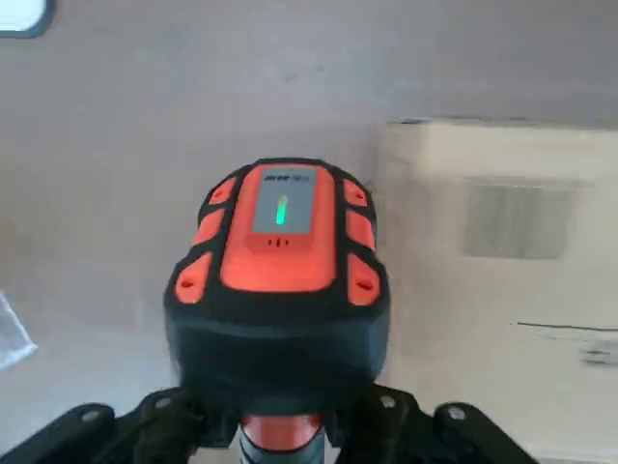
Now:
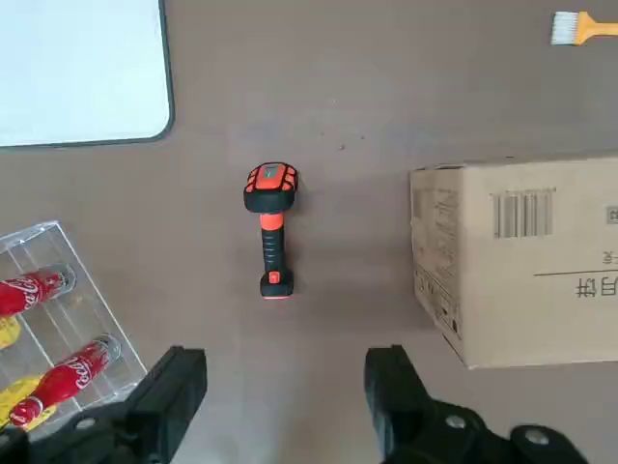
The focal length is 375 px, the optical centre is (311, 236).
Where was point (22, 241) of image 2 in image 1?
out of view
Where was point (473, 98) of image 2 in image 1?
[484, 23]
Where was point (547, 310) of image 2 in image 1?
[525, 379]
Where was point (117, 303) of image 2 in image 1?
out of view
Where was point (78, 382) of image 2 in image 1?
out of view
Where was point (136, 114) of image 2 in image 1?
out of view
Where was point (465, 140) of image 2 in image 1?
[463, 87]
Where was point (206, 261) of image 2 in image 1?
[100, 214]
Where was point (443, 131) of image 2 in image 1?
[433, 71]
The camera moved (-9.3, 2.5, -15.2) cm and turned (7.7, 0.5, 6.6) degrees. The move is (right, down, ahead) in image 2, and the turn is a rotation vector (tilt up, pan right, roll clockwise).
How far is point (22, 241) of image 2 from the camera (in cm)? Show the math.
Same point in image 1: out of view, so can't triangulate
Depth by eye ≈ 61.4 cm
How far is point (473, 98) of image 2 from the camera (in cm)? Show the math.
Same point in image 1: (484, 23)
Lens distortion: small
With the camera's turn undone = (484, 23) rotated by (-7.7, -0.5, -6.6) degrees = (448, 69)
Parallax in y = 69 - 98 = -29 px
Pixels from centre = 69 - 236 = -167 px
Depth = (focal length · move down - pixels from centre · move ahead) / parallax = (375 · 2.5 - (-167) · (-15.2)) / (-29) = (937.5 - 2538.4) / (-29) = -1600.9 / (-29) = 55.2 cm
